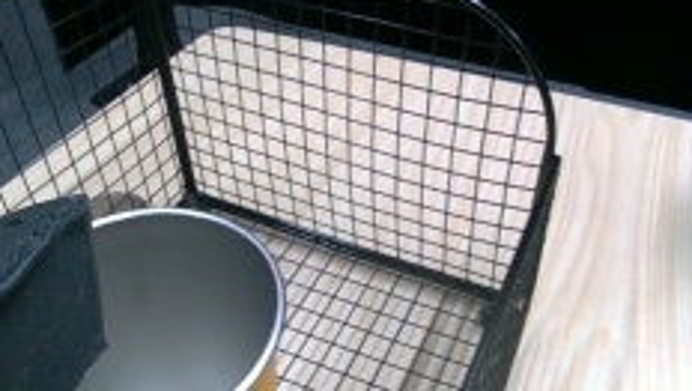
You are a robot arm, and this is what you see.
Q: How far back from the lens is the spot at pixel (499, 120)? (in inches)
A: About 18 in.
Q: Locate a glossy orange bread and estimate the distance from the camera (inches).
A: Not in frame.
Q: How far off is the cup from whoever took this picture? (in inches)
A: About 9 in.
